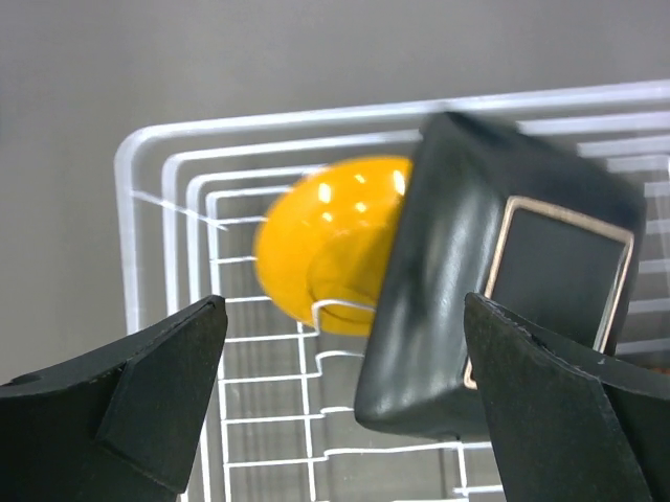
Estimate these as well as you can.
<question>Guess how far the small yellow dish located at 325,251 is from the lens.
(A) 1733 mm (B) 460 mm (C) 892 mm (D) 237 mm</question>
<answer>(D)</answer>
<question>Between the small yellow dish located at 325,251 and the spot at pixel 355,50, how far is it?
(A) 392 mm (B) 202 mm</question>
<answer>(B)</answer>
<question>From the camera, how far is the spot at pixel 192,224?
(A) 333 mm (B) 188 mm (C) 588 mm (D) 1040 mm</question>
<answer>(A)</answer>
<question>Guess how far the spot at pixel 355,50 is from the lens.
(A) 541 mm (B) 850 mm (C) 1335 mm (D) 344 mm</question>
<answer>(D)</answer>
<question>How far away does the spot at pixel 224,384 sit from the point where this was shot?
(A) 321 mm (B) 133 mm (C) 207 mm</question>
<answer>(A)</answer>
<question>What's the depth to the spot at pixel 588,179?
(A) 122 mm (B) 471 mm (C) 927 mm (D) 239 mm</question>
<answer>(D)</answer>
